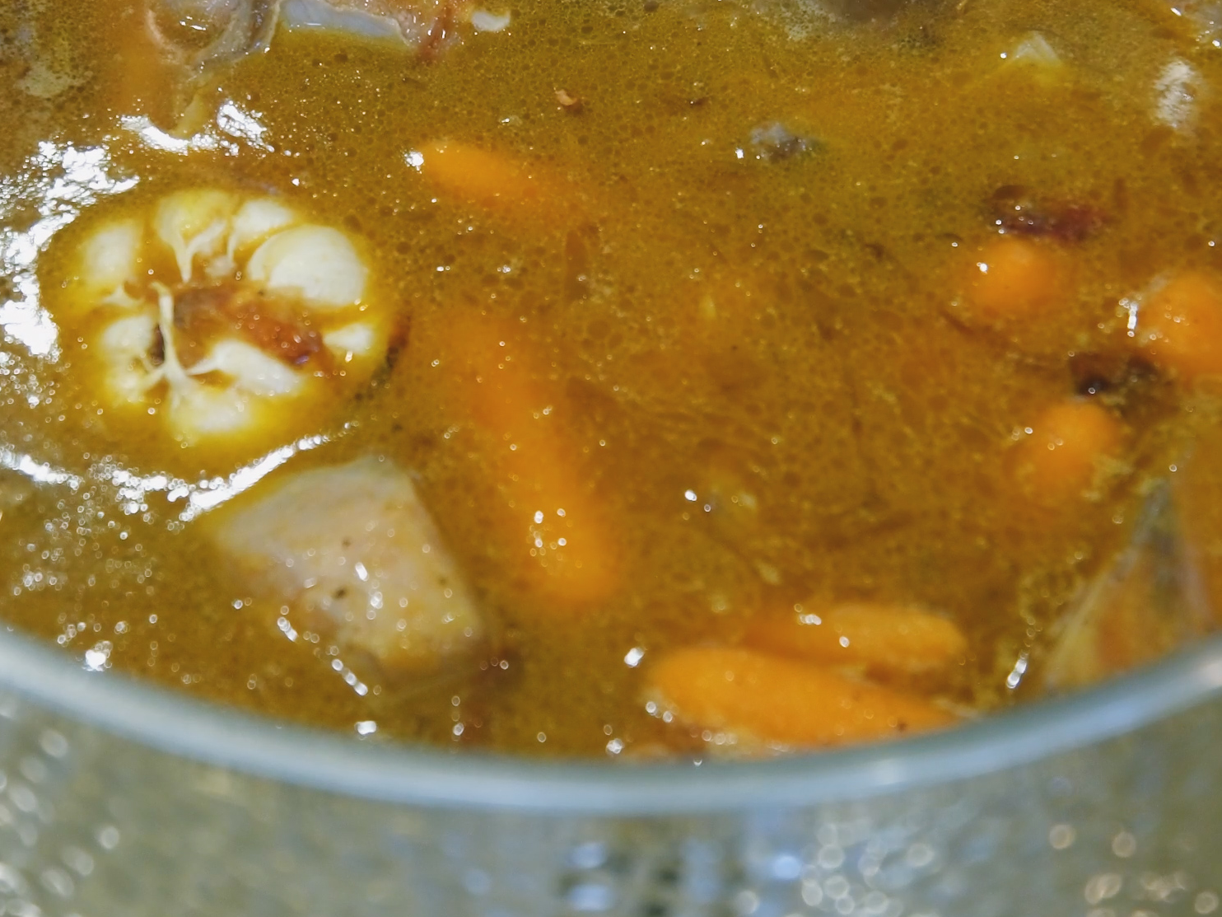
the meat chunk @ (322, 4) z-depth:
708 mm.
